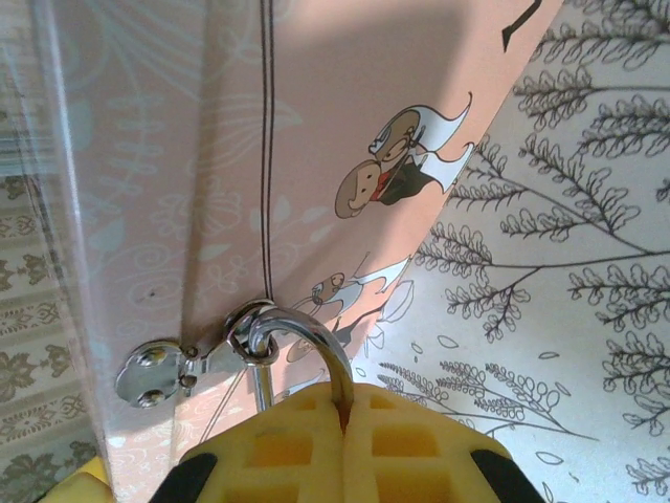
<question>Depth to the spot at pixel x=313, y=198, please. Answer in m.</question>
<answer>about 0.078 m</answer>
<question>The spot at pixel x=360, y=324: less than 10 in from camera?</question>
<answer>yes</answer>
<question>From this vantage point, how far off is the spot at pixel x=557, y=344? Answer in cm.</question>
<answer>about 9.3 cm</answer>
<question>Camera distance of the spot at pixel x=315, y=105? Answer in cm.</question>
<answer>about 6.4 cm</answer>
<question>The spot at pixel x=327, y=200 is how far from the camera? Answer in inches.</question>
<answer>about 3.2 in</answer>
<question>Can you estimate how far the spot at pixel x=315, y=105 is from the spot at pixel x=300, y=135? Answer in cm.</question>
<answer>about 0.5 cm</answer>
